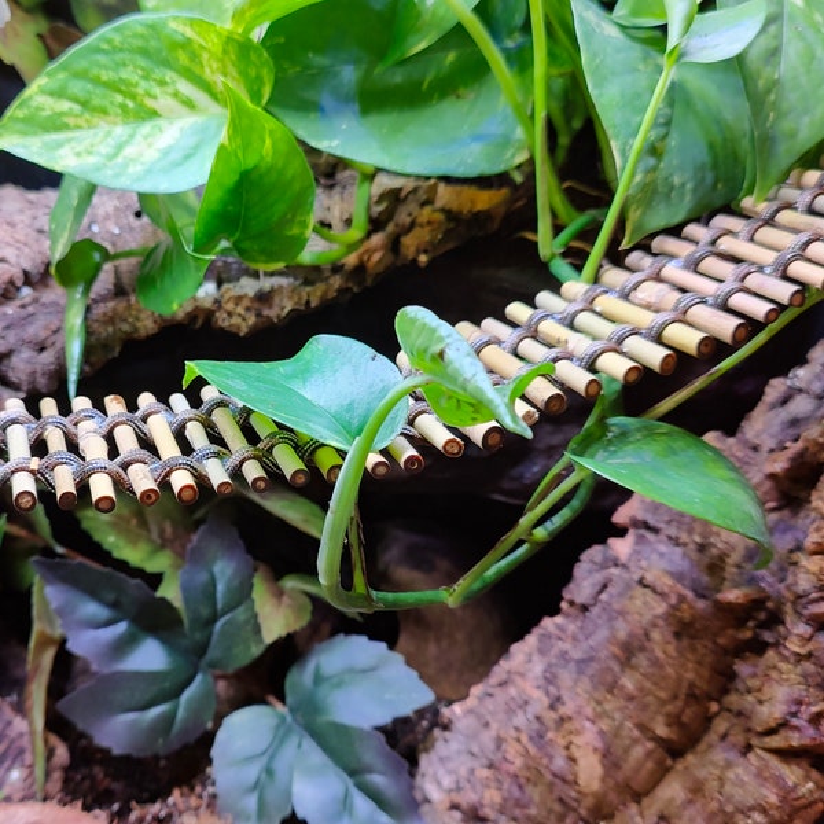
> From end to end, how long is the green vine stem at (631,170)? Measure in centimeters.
about 7.0 cm
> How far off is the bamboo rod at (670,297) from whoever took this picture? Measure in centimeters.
about 33.3 cm
